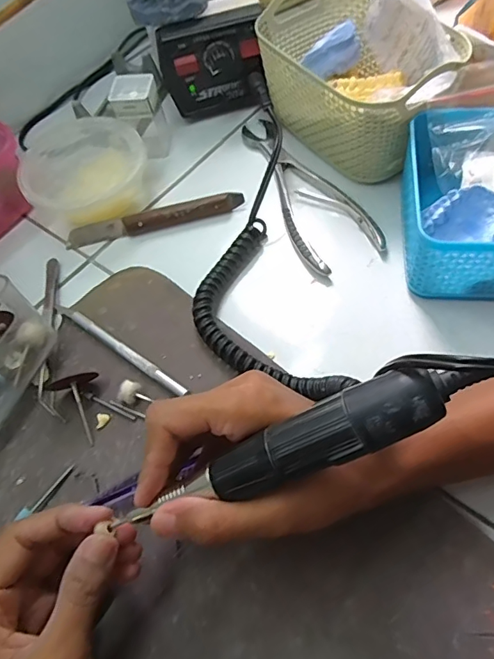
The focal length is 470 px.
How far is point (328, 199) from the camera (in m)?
0.40
